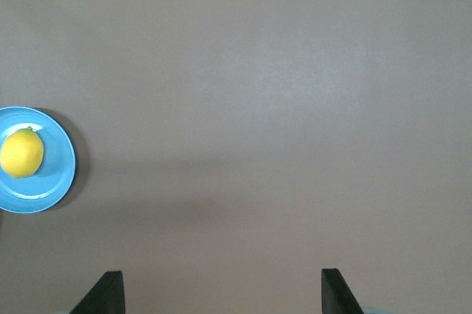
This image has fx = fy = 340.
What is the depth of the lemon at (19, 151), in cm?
58.2
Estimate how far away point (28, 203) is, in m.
0.631
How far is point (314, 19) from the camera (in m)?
0.600
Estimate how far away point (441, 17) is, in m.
0.599
